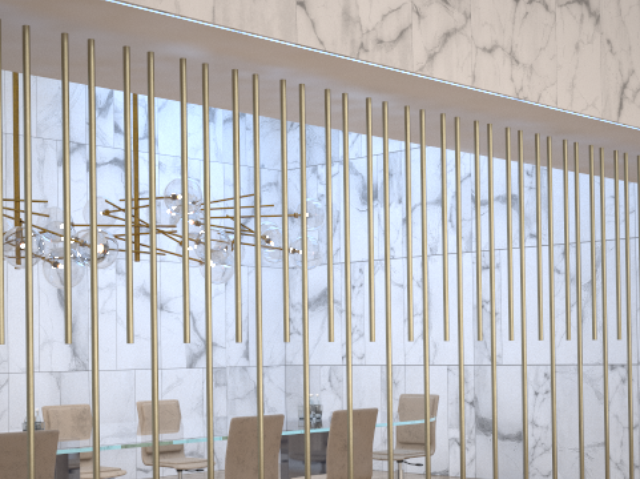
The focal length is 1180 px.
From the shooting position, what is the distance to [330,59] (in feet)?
14.4

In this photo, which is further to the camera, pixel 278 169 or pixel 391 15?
pixel 278 169

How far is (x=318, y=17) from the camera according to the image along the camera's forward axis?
4253mm

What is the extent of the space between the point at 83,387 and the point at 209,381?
907 centimetres

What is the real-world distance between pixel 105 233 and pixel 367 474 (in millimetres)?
2679

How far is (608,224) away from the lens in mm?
11901

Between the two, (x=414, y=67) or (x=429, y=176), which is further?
(x=429, y=176)

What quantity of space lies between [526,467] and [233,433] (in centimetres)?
292

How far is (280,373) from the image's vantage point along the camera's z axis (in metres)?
15.0

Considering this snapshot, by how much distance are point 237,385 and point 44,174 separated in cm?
358

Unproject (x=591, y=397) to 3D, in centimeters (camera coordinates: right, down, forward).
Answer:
(276, 160, 1190)

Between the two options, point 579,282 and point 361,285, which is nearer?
point 579,282

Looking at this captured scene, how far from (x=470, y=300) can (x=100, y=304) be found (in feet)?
13.5

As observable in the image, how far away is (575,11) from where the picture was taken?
18.0 feet

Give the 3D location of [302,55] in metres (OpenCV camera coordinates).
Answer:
(-0.06, -0.66, 4.32)

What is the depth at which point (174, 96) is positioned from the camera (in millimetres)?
4972

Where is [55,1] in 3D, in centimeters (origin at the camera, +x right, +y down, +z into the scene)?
(-80, -71, 364)

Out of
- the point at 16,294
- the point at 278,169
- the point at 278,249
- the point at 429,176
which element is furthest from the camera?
the point at 278,169

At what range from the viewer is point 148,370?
1348 cm

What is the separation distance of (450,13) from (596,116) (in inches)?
44.2

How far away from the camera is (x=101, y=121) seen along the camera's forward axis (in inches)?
524

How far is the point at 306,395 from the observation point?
4.44m

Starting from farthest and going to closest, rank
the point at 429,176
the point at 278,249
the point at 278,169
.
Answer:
the point at 278,169 > the point at 429,176 > the point at 278,249
